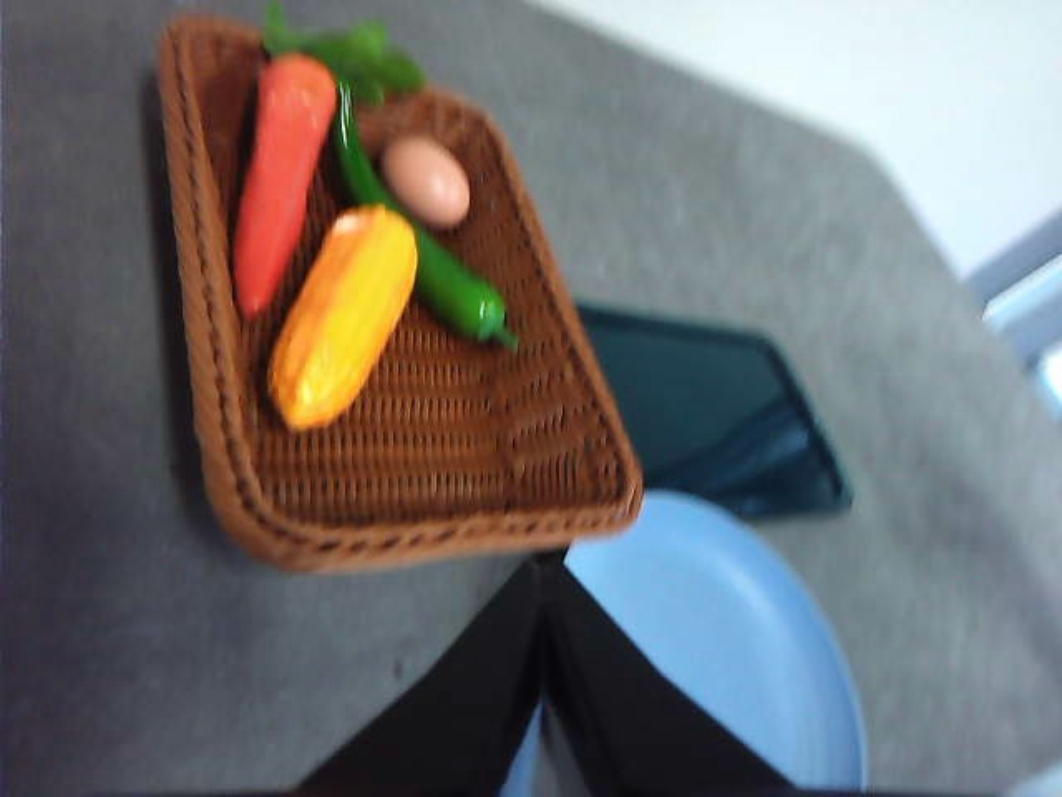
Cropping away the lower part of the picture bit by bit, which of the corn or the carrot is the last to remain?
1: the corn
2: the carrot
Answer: 2
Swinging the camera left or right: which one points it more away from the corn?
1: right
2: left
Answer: 1
